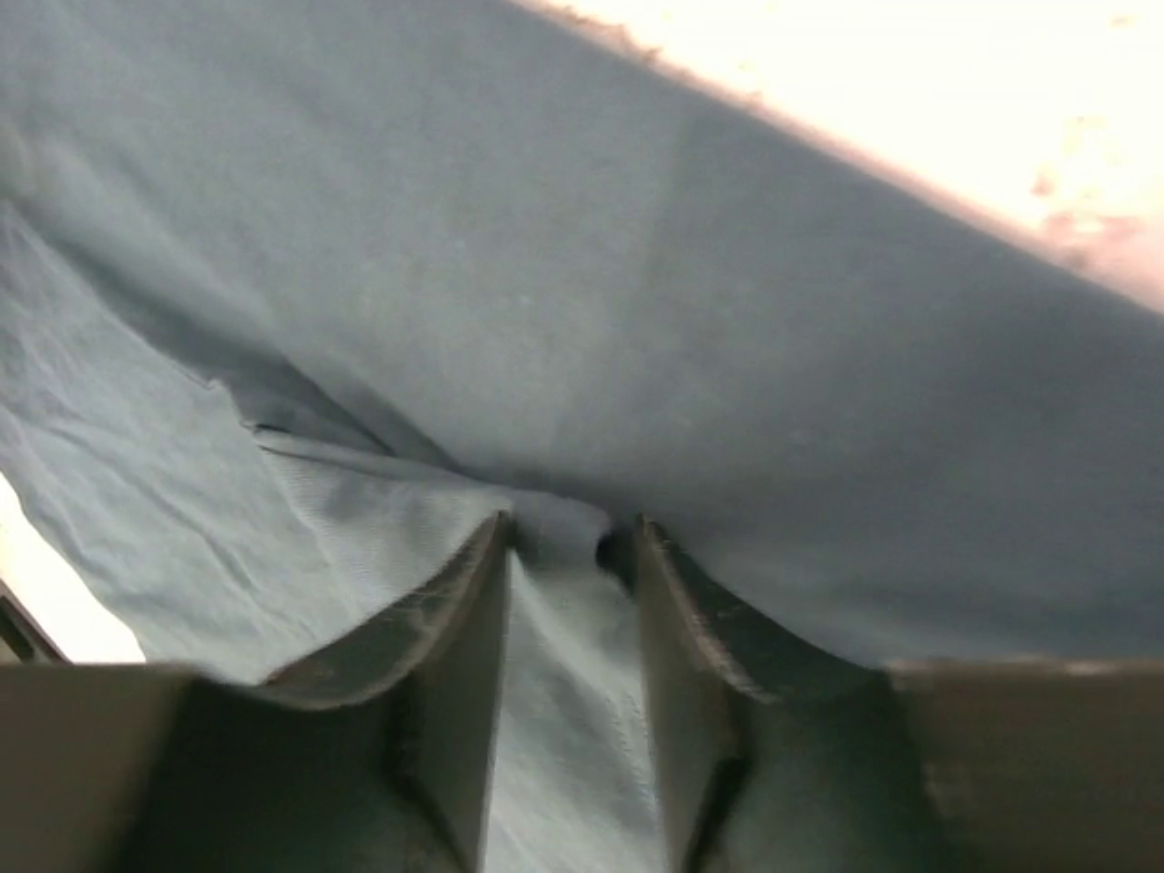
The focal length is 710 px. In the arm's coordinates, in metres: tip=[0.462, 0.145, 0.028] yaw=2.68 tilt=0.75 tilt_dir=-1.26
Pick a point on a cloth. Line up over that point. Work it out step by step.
Cloth: pixel (366, 273)
Going straight down, the gripper lands at: (573, 534)
Offset right in the image ~ -0.071 m
Offset up in the image ~ 0.048 m
Image right, in the arm's axes = (cos(yaw), sin(yaw)) = (cos(2.68), sin(2.68)) = (-0.895, 0.445)
Image up, in the arm's axes = (-sin(yaw), cos(yaw)) = (-0.445, -0.895)
Move = offset right * image right + offset up * image up = -0.071 * (-0.895, 0.445) + 0.048 * (-0.445, -0.895) = (0.042, -0.075) m
New position = tip + move = (0.462, 0.145) + (0.042, -0.075) = (0.504, 0.070) m
Length of the move = sqrt(0.042**2 + (-0.075)**2) = 0.086 m
Lined up before the move (within 0.02 m)? 0.086 >= 0.02, so no
